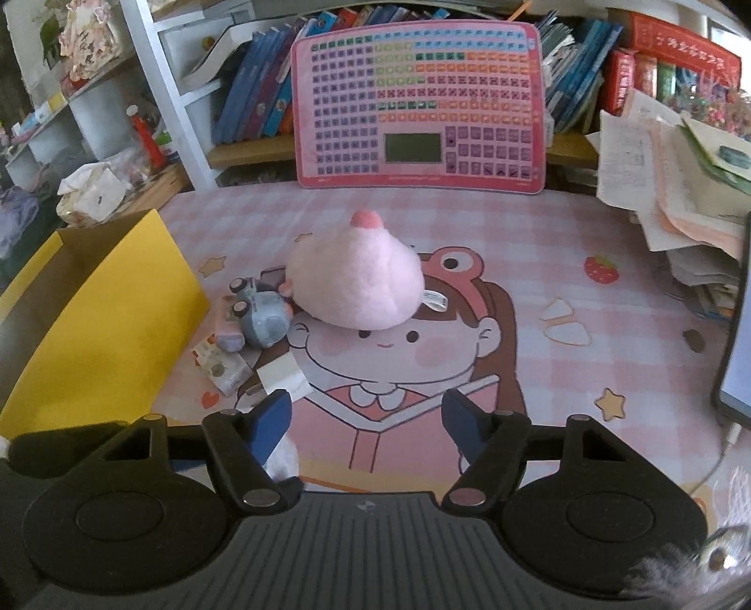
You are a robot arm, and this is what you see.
the pink keyboard toy located at 418,101 camera range	35.6cm
width of the plush located at 355,286 in scene	9.4cm
